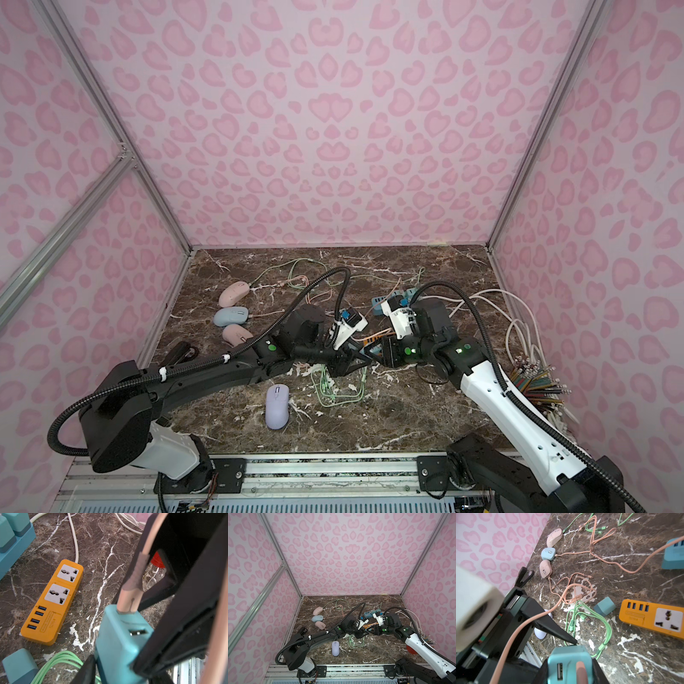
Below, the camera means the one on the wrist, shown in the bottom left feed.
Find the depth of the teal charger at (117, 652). In this image, the depth of the teal charger at (117, 652) is roughly 68 millimeters.
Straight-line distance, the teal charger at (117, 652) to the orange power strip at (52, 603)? The 3D distance between the teal charger at (117, 652) and the orange power strip at (52, 603) comes to 199 millimeters.
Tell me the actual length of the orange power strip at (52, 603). Measured along its longest side, the orange power strip at (52, 603) is about 160 millimeters.
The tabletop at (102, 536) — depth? The tabletop at (102, 536) sits 402 millimeters from the camera.
